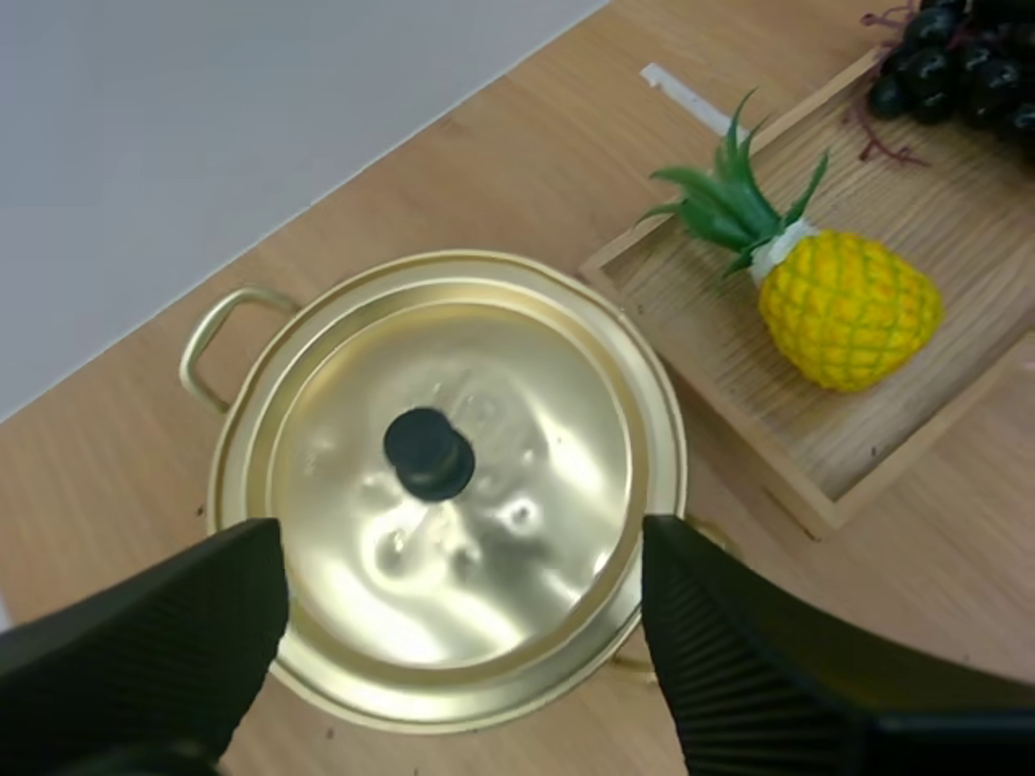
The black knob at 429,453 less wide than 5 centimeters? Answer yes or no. Yes.
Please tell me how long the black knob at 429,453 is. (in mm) 33 millimeters.
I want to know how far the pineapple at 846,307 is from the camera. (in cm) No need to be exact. 23 centimeters.
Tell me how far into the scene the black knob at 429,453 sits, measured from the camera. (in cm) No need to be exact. 20 centimeters.
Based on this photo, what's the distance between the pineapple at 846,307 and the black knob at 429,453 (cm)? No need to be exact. 16 centimeters.
